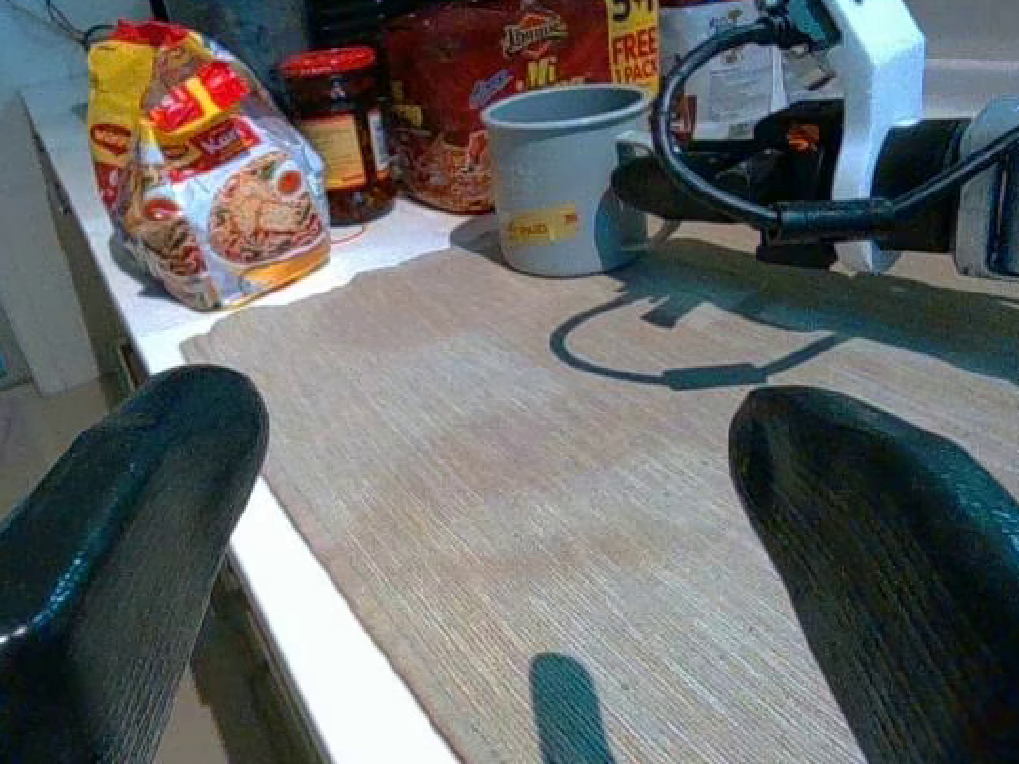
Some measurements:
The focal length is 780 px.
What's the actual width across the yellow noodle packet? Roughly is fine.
The width of the yellow noodle packet is 5 inches.
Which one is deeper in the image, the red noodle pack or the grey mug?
Of the grey mug and the red noodle pack, the camera is farther from the red noodle pack.
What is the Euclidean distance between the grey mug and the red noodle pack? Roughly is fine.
From the grey mug to the red noodle pack it is 6 inches.
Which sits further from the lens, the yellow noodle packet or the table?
Of the table and the yellow noodle packet, the camera is farther from the yellow noodle packet.
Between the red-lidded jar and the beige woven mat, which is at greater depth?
Looking at the red-lidded jar and the beige woven mat, the one further back is the red-lidded jar.
